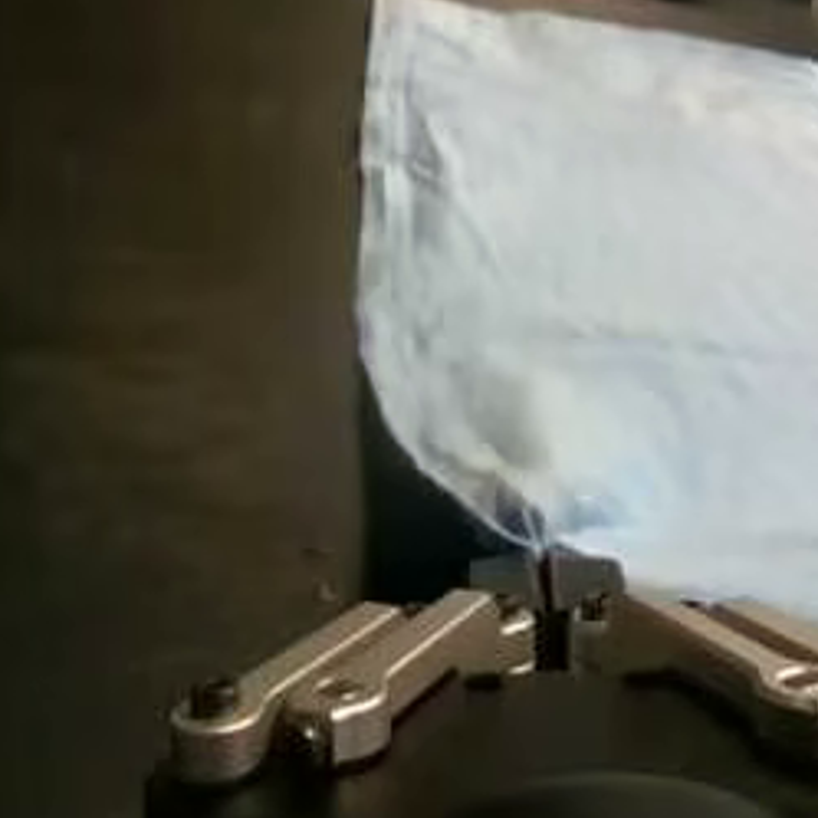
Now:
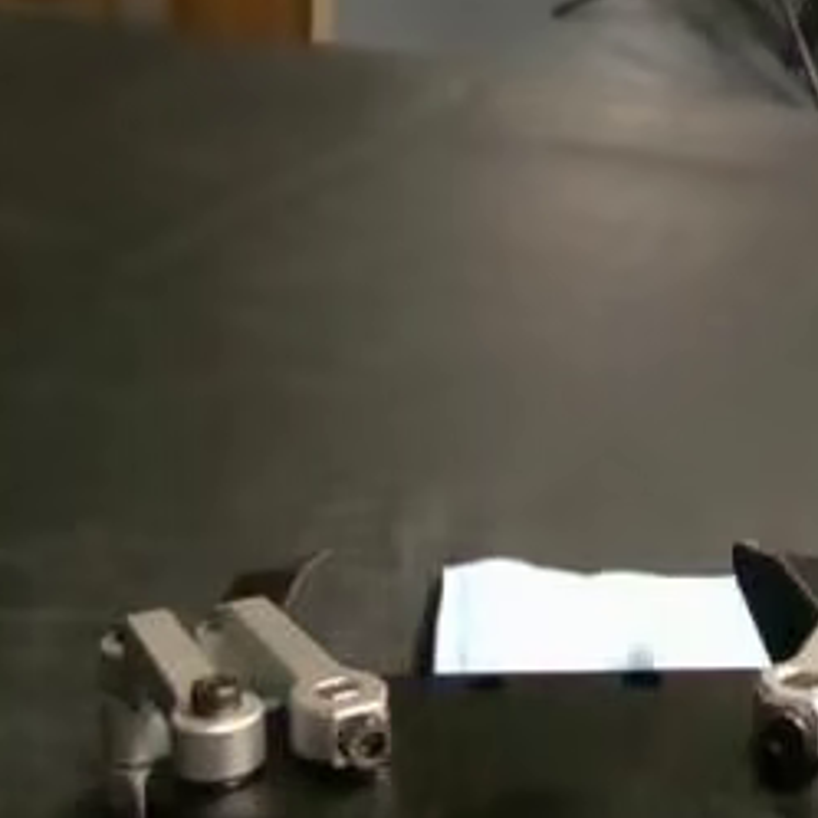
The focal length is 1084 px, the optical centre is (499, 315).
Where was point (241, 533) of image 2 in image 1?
[154, 98]
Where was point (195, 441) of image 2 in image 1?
[125, 65]
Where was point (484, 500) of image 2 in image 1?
[301, 103]
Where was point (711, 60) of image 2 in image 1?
hidden
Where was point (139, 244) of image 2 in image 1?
out of view
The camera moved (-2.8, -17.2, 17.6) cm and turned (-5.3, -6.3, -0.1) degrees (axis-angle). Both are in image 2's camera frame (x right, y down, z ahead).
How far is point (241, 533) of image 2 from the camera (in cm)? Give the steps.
Same point in image 1: (154, 98)
Lens distortion: small
With the camera's turn undone = (154, 98) rotated by (5.3, 6.3, 0.1) degrees = (276, -1)
Parallax in y = -1 - 533 = -534 px
Pixels from centre = -1 - 315 = -316 px
Depth = (focal length × move down - pixels from centre × move ahead) / parallax = (1084 × (-17.2) - (-316) × 17.6) / (-534) = (-18644.8 - (-5561.6)) / (-534) = -13083.2 / (-534) = 24.5 cm
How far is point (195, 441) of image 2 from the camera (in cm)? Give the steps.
Same point in image 1: (125, 65)
Lens distortion: small
With the camera's turn undone = (125, 65) rotated by (5.3, 6.3, 0.1) degrees = (247, -34)
Parallax in y = -34 - 441 = -475 px
Pixels from centre = -34 - 315 = -349 px
Depth = (focal length × move down - pixels from centre × move ahead) / parallax = (1084 × (-17.2) - (-349) × 17.6) / (-475) = (-18644.8 - (-6142.4)) / (-475) = -12502.4 / (-475) = 26.3 cm
